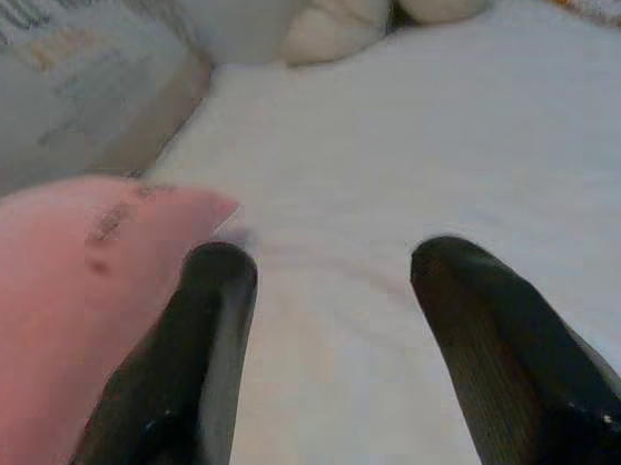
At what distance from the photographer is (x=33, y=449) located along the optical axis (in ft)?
0.76

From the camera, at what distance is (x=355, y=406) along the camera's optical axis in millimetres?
288

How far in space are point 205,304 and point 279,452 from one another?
236mm

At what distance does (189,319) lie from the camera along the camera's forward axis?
0.227 feet

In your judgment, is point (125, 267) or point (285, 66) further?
point (285, 66)

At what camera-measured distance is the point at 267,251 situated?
0.46 m

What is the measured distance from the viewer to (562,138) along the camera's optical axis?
1.591 ft

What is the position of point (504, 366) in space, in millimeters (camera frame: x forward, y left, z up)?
(68, -29, -20)

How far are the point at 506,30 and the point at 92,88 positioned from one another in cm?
71.0

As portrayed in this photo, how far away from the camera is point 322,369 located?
31.7 cm

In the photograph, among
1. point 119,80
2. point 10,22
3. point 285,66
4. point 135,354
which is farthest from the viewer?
point 285,66

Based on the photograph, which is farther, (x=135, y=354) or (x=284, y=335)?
(x=284, y=335)

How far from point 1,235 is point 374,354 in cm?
28.8

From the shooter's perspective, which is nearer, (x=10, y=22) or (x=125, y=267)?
(x=125, y=267)

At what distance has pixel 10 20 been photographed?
58.4 centimetres

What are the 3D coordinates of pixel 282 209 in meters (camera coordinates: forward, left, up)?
(0.516, 0.032, 0.025)

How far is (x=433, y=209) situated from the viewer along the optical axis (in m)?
0.44

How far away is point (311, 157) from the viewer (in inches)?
24.04

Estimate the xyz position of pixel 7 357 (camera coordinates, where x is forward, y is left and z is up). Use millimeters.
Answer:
(252, 170, -70)

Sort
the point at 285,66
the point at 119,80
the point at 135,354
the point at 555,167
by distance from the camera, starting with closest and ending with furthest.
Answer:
the point at 135,354
the point at 555,167
the point at 119,80
the point at 285,66

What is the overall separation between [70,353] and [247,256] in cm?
22.1

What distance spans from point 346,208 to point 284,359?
7.86 inches

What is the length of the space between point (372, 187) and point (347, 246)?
10.5 cm
